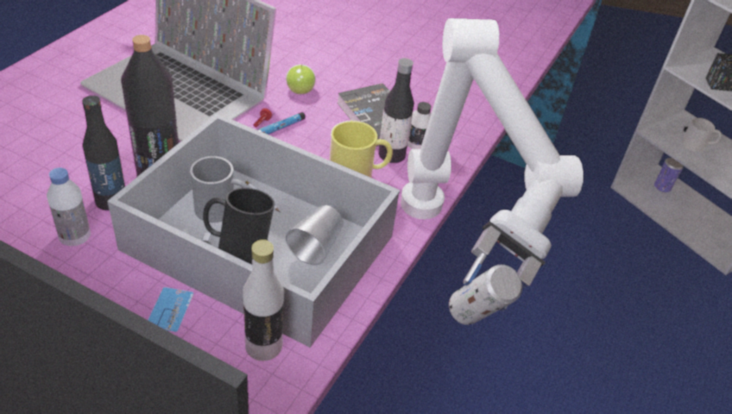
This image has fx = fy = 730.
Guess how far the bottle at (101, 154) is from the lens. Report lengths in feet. That's 4.2 ft.
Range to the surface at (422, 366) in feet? Its depth is about 6.8 ft.
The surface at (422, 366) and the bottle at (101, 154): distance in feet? 3.8 ft or so.
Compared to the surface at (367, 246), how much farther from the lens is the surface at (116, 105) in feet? Looks like 1.1 ft.
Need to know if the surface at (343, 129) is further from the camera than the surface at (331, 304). yes
